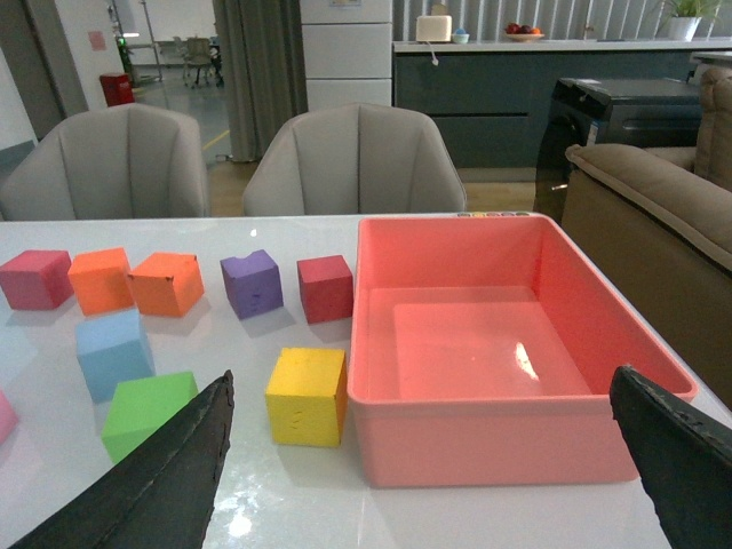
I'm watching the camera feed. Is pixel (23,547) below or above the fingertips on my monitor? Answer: Pixel (23,547) appears below the fingertips in the photo.
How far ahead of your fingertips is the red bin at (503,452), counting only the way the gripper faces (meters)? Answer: About 0.154 meters, forward only.
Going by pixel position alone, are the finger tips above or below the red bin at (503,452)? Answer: The finger tips appear above the red bin at (503,452) in the 2D image.
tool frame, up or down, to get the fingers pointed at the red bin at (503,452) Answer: Move the gripper down.
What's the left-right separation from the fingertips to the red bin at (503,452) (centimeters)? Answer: Probably 9.4 centimeters right.
